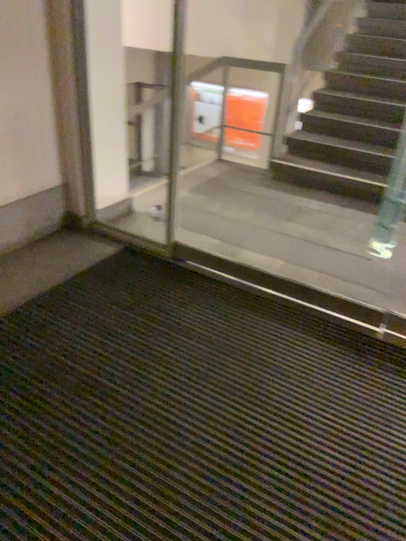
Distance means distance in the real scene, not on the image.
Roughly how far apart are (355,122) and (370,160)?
1.43ft

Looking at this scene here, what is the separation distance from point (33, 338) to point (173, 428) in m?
0.79

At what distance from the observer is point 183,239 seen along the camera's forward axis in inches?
117

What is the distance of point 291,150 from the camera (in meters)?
4.27

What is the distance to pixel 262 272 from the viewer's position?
254cm

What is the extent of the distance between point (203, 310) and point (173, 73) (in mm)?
1296

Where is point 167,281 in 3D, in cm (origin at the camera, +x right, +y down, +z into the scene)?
(-20, 9, 253)

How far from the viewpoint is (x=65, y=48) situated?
2.50 metres

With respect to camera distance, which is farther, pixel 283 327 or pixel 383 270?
pixel 383 270

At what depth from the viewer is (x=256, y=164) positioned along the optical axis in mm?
4379

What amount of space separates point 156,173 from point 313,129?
1553 millimetres

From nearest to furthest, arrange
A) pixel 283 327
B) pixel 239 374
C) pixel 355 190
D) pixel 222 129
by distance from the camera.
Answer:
1. pixel 239 374
2. pixel 283 327
3. pixel 355 190
4. pixel 222 129

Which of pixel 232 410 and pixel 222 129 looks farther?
pixel 222 129

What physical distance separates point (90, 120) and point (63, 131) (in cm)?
18

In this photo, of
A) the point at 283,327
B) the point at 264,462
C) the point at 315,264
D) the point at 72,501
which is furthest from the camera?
the point at 315,264

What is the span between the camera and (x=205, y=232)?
122 inches

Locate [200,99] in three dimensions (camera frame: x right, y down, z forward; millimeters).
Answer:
(-12, -1558, 4270)

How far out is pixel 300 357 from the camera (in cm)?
205

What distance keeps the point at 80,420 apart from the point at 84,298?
792mm

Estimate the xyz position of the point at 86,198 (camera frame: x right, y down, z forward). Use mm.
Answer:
(-740, -423, 2904)

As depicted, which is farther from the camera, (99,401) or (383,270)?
(383,270)

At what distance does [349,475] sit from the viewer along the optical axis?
155 cm

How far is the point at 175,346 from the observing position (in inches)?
81.0
